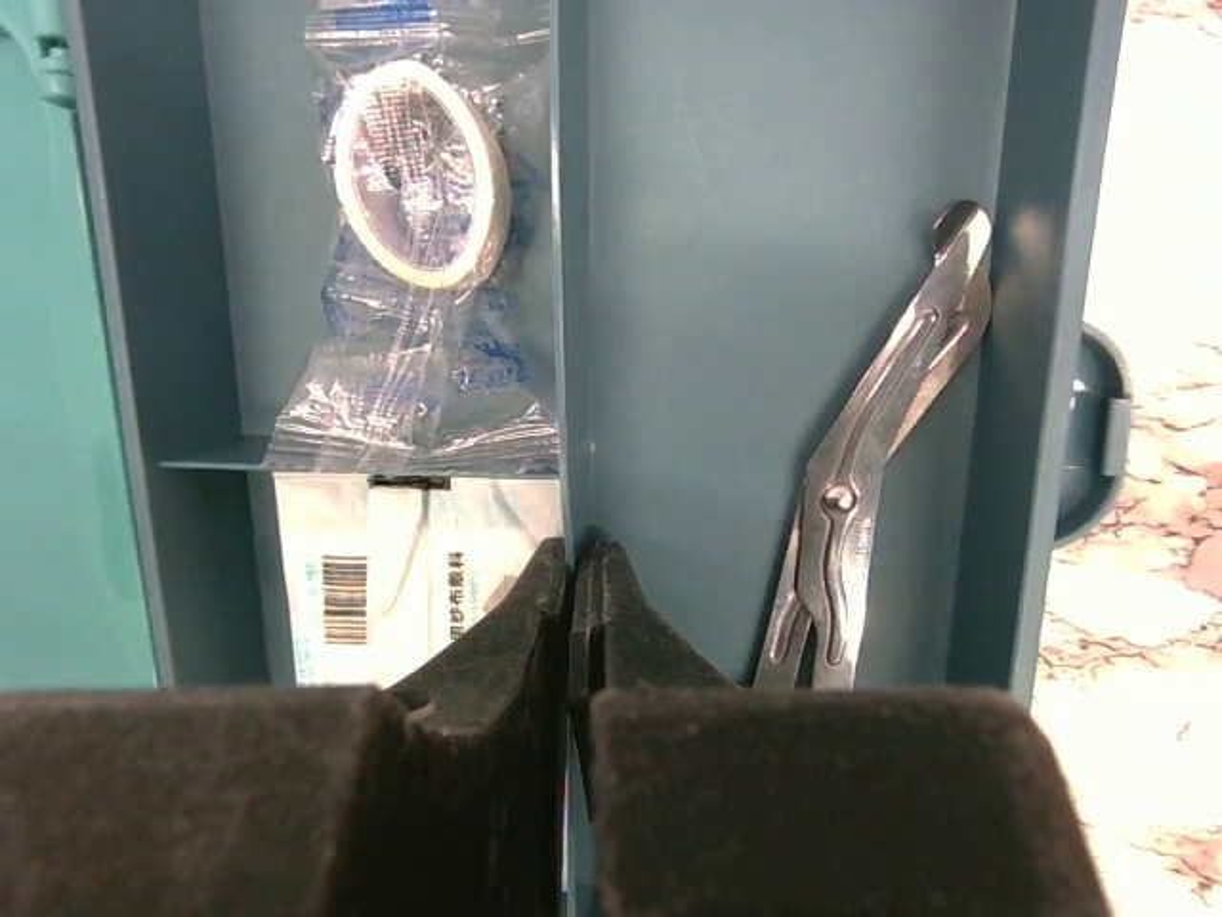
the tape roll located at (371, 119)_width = 2.9 cm
